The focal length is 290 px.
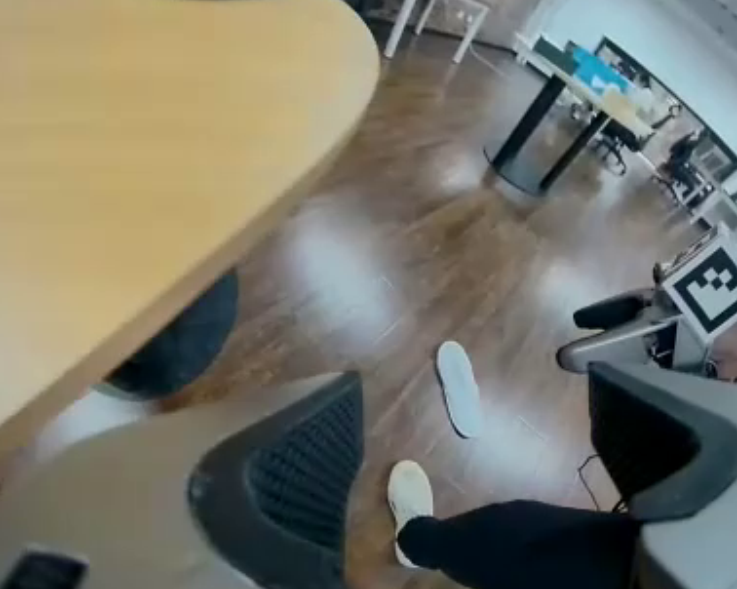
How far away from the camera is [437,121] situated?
6.011 feet

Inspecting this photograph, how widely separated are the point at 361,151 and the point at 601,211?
7.237 ft

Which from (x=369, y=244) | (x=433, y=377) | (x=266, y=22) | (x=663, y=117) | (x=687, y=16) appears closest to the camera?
(x=266, y=22)

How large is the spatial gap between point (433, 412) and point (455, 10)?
192.83 inches

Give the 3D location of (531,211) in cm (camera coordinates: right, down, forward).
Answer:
(103.6, -51.8, 164.6)

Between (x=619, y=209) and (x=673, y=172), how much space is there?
389.6 cm

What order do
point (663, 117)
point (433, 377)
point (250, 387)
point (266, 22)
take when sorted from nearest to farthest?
point (266, 22), point (250, 387), point (433, 377), point (663, 117)

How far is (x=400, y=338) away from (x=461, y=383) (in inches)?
10.40

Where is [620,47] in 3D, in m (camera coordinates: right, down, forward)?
(4.809, -4.960, 3.082)

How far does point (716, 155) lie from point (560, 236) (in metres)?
6.323

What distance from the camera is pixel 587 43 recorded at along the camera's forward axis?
3523 millimetres

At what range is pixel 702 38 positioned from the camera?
169.0cm

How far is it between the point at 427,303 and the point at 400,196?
22.19 inches

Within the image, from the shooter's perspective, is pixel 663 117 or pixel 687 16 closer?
pixel 687 16

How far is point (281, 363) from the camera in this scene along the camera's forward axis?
3.025 ft

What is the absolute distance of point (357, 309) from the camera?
3.463 ft

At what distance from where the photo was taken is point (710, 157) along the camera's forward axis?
2917 millimetres

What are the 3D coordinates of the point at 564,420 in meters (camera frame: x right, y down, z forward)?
(0.738, 0.557, 1.012)

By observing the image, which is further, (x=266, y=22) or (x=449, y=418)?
(x=449, y=418)

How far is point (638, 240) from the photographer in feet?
6.566

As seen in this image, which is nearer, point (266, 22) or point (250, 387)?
point (266, 22)

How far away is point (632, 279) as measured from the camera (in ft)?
5.361

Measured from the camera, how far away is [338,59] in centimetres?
27.8
